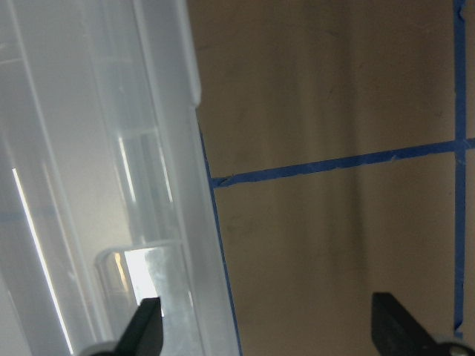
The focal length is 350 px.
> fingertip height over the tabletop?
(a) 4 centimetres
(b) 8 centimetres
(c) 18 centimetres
c
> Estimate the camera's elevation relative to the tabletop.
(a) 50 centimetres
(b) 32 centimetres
b
